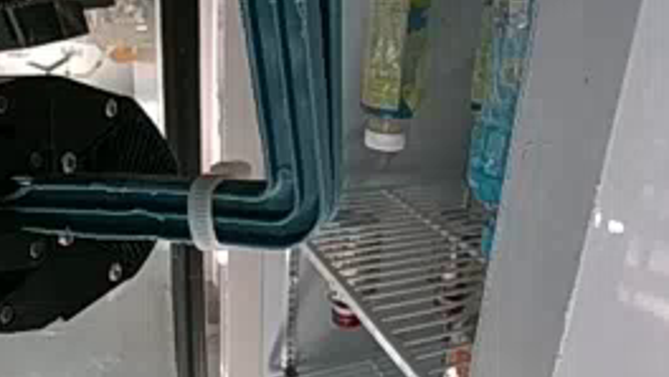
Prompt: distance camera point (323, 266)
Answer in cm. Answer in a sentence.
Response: Seen from the camera, point (323, 266) lies at a depth of 50.5 centimeters.

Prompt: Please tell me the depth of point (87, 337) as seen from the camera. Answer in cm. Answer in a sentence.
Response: Point (87, 337) appears at a camera distance of 76.9 centimeters.

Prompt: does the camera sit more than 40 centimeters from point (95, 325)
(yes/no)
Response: Yes.

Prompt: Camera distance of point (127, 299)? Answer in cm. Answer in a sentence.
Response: The camera is separated from point (127, 299) by 76.1 centimeters.

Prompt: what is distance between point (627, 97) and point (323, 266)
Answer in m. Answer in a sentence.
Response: The direct distance between point (627, 97) and point (323, 266) works out to 0.370 meters.

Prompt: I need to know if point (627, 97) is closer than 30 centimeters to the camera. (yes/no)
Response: Yes.

